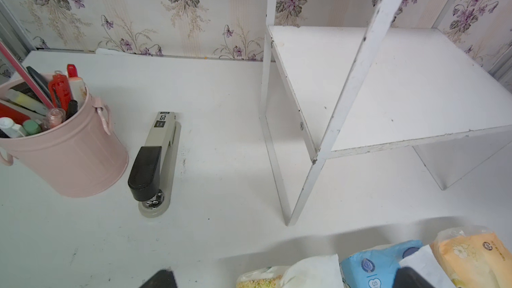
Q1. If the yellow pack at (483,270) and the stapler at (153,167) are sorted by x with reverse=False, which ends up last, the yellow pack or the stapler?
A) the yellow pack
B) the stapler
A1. A)

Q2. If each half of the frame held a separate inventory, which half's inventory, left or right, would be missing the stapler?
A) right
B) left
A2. A)

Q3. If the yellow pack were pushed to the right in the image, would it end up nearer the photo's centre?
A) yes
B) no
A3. B)

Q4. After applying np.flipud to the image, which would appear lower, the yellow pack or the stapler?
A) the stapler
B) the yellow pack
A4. A)

